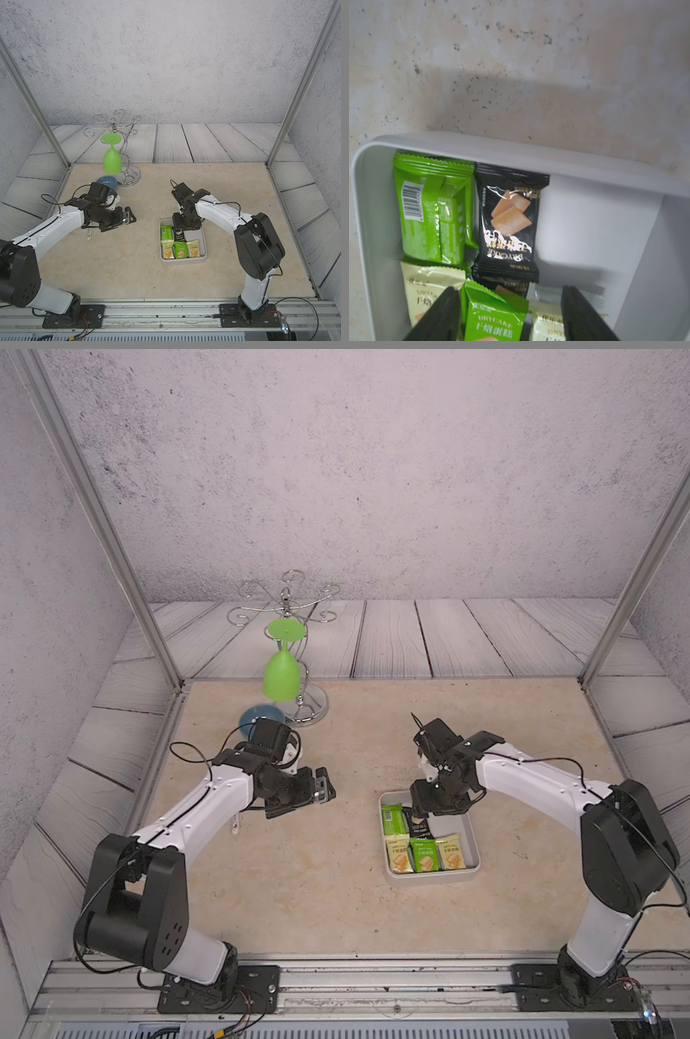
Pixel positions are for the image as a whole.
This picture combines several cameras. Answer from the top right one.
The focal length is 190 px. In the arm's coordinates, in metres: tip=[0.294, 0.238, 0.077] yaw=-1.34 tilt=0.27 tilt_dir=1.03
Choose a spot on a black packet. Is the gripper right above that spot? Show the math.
Black packet: pixel (509, 225)
Where the gripper would land: (525, 235)
Error right in the image ~ -0.012 m
Error up in the image ~ 0.007 m
Image right, in the arm's axes = (cos(yaw), sin(yaw)) = (cos(-1.34), sin(-1.34)) = (0.229, -0.973)
Image up, in the arm's axes = (-sin(yaw), cos(yaw)) = (0.973, 0.229)
Move = error right * image right + error up * image up = -0.012 * (0.229, -0.973) + 0.007 * (0.973, 0.229) = (0.004, 0.013) m
Target = tip + move = (0.294, 0.238) + (0.004, 0.013) = (0.298, 0.251) m
Distance to move = sqrt(0.004**2 + 0.013**2) = 0.014 m
Lined up (within 0.02 m)? 0.014 < 0.02, so yes
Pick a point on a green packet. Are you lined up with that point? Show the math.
Green packet: pixel (493, 320)
Where the gripper would land: (525, 235)
Error right in the image ~ -0.020 m
Error up in the image ~ -0.058 m
Image right, in the arm's axes = (cos(yaw), sin(yaw)) = (cos(-1.34), sin(-1.34)) = (0.229, -0.973)
Image up, in the arm's axes = (-sin(yaw), cos(yaw)) = (0.973, 0.229)
Move = error right * image right + error up * image up = -0.020 * (0.229, -0.973) + (-0.058) * (0.973, 0.229) = (-0.061, 0.006) m
Target = tip + move = (0.294, 0.238) + (-0.061, 0.006) = (0.233, 0.244) m
Distance to move = sqrt((-0.061)**2 + 0.006**2) = 0.061 m
Lined up (within 0.02 m)? 0.061 >= 0.02, so no
